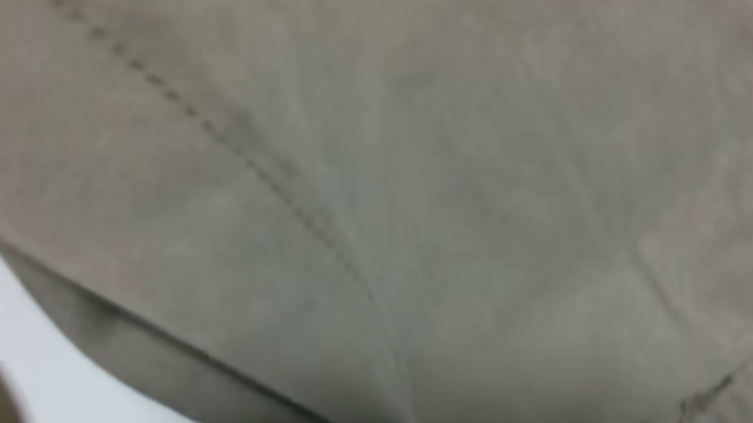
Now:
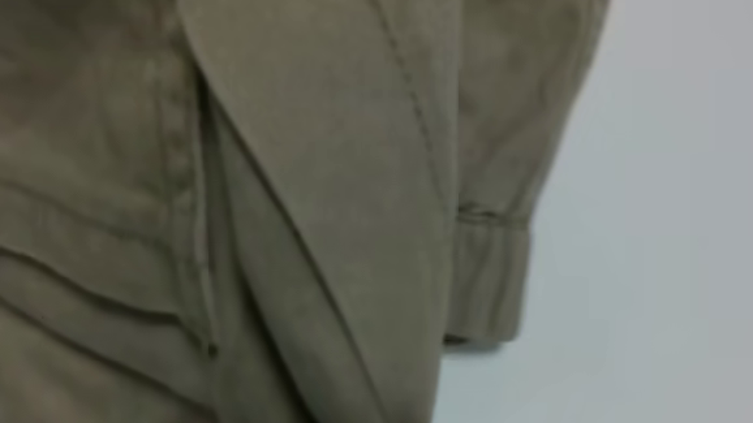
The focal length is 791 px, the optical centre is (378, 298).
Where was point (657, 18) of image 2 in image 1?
out of view
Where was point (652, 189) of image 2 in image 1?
out of view
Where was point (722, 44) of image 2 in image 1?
out of view
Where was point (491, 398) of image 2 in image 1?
out of view
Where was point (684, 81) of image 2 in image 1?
out of view
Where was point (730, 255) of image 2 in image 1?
out of view
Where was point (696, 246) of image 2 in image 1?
out of view
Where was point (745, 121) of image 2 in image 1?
out of view
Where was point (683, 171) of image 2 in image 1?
out of view
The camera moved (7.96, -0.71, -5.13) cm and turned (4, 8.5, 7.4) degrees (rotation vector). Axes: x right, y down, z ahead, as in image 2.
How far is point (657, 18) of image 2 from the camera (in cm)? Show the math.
Same point in image 1: out of view, so can't triangulate
Depth by eye ~ 30.4 cm
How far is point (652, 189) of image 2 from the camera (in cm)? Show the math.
Same point in image 1: out of view, so can't triangulate
Depth by eye ~ 32.2 cm
